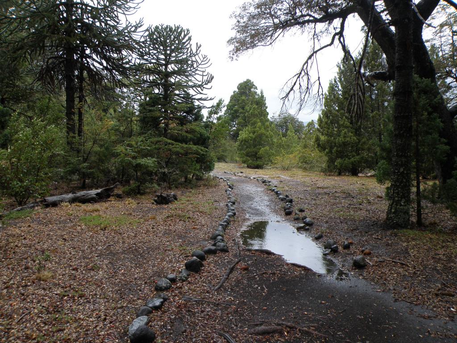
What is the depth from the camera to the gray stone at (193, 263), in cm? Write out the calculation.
Edges: (186, 261), (200, 270)
Real span across the line of sight ≈ 25.7 cm
Span in pixels = √((200 - 186)² + (270 - 261)²) = 17 px
Focal length ≈ 250 px
Distance from the camera = focal length × real span / span in pixels = 250 × 25.7 / 17 = 377.9 cm
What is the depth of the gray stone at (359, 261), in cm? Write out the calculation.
Edges: (352, 262), (367, 262)
Real span across the line of sight ≈ 23.2 cm
Span in pixels = 367 - 352 = 15 px
Distance from the camera = focal length × real span / span in pixels = 250 × 23.2 / 15 = 386.7 cm
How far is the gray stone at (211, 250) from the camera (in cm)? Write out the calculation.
Edges: (202, 250), (217, 249)
Real span across the line of sight ≈ 27.5 cm
Span in pixels = √((217 - 202)² + (250 - 249)²) = 15 px
Distance from the camera = focal length × real span / span in pixels = 250 × 27.5 / 15 = 458.3 cm
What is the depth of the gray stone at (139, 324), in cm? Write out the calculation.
Edges: (127, 332), (148, 318)
Real span across the line of sight ≈ 24.9 cm
Span in pixels = √((148 - 127)² + (332 - 318)²) = 25 px
Distance from the camera = focal length × real span / span in pixels = 250 × 24.9 / 25 = 249.0 cm
